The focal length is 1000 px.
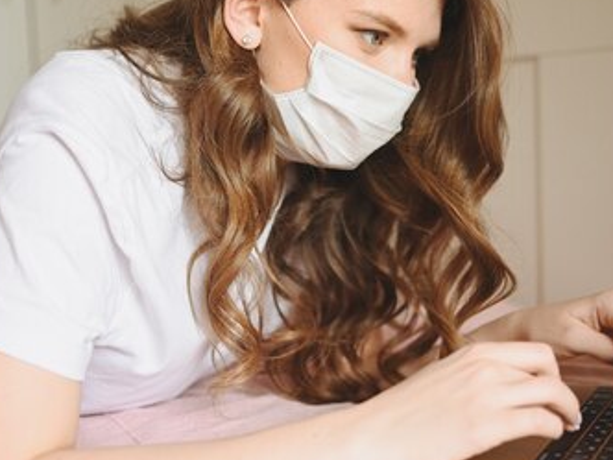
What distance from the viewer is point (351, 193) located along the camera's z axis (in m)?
1.25

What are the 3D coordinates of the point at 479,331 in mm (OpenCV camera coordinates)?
(204, 120, 1178)

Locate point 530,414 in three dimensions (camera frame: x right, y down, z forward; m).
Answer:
(0.16, 0.13, 0.70)

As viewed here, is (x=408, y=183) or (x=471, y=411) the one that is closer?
(x=471, y=411)

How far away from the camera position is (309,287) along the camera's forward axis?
4.04 feet

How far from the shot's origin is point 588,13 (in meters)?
1.45

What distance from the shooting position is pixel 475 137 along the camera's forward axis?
1134 mm

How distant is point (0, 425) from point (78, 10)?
175 centimetres

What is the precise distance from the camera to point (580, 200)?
4.97 ft

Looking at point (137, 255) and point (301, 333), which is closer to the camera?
point (137, 255)

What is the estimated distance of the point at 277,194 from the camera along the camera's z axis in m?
1.12

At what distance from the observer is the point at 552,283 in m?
1.56

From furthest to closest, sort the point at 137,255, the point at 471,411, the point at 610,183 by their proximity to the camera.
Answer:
1. the point at 610,183
2. the point at 137,255
3. the point at 471,411

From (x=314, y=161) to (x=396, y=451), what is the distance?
436 millimetres

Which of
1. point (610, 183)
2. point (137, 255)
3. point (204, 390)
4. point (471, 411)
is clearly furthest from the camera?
point (610, 183)

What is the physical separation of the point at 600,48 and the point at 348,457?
95 centimetres

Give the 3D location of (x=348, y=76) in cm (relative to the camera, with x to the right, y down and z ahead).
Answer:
(4, -15, 98)

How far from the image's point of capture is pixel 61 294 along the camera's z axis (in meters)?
0.75

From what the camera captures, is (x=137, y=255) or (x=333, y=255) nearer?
(x=137, y=255)

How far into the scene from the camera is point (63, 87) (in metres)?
0.85

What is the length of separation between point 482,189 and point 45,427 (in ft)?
2.10

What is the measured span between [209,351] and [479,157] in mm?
385

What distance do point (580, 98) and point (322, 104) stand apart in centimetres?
64
